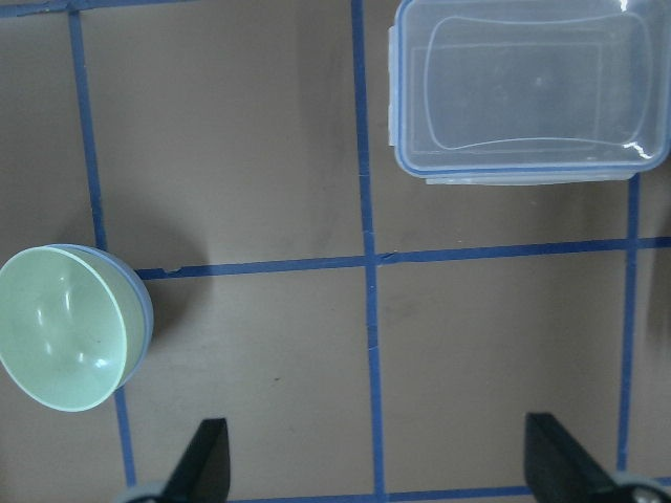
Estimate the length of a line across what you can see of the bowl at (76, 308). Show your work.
Real span ≈ 14.1 cm
Edge pixels: (76, 245), (76, 410)
Apparent span = 410 − 245 = 165 px
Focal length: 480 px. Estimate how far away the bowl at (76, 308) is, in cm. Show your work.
Depth = focal length × real span ÷ apparent span = 480 × 14.1 ÷ 165 = 41.0 cm
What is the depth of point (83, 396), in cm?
41.9
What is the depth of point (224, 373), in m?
0.466
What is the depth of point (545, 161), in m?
0.360
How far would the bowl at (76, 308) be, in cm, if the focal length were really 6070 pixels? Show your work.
Depth = focal length × real span ÷ apparent span = 6070 × 14.1 ÷ 165 = 518.7 cm
